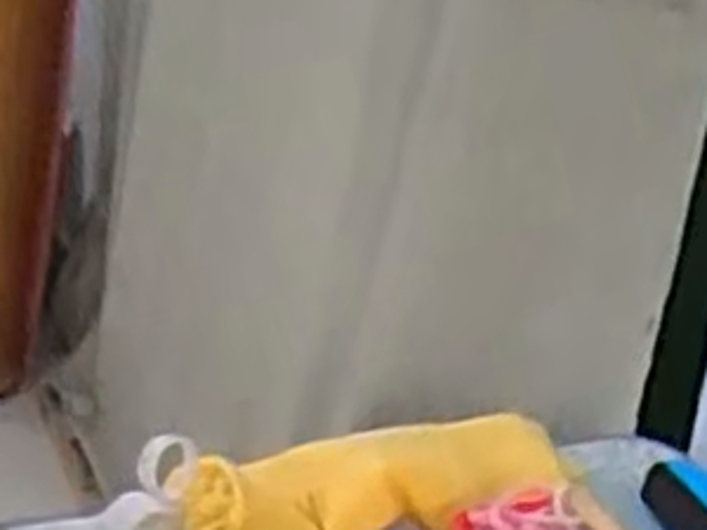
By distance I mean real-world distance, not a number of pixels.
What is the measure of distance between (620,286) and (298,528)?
11.13 inches

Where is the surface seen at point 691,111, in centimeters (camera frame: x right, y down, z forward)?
(17.9, -8.1, 84.3)

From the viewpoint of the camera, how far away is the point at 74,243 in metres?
1.809

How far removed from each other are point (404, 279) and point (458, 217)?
5.5cm

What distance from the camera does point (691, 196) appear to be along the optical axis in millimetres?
822

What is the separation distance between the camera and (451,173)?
955 mm

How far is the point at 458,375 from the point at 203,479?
29.3 cm

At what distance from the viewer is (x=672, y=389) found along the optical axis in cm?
83.5

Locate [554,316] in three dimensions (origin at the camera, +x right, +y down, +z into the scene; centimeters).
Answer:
(11.7, 3.0, 92.6)

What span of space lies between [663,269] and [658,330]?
0.033 metres

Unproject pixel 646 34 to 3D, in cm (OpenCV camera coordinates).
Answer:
(15.6, -12.3, 85.2)

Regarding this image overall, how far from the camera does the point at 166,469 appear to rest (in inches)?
27.75

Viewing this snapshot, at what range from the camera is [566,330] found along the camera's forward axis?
927 mm

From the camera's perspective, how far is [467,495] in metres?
0.713

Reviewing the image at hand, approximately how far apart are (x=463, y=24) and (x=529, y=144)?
9.8 centimetres

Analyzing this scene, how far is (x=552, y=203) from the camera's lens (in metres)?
0.918

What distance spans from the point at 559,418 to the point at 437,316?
96 millimetres

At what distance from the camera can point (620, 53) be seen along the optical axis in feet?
2.853

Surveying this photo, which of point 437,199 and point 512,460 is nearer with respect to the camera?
point 512,460
